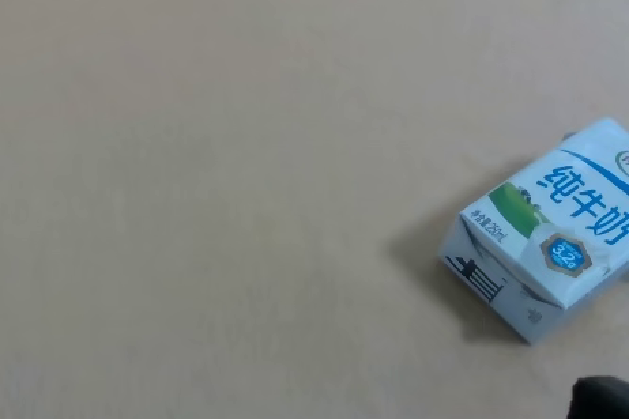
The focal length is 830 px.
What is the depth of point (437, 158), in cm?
46.0
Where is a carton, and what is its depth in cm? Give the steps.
Position in the image: (554, 249)
Edges: (519, 172), (600, 291)
Span in the image = sqrt((600 - 519)**2 + (291 - 172)**2) = 144 px
Actual span ~ 6.6 cm
Depth = focal length * actual span / span in the image = 830 * 6.6 / 144 = 38.0 cm
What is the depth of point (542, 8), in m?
0.53
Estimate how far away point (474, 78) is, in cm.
49.3
